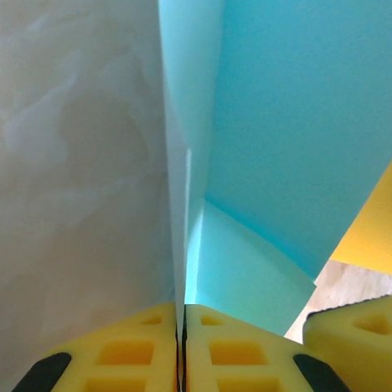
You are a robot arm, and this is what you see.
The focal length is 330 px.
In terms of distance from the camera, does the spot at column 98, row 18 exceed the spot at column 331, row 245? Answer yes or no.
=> no
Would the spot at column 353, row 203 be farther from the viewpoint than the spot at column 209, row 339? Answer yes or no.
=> yes
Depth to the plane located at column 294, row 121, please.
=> 99 mm
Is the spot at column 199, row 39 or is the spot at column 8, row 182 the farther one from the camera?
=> the spot at column 199, row 39
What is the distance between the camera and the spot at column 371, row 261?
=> 125 mm
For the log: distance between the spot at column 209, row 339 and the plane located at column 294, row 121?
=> 66 mm
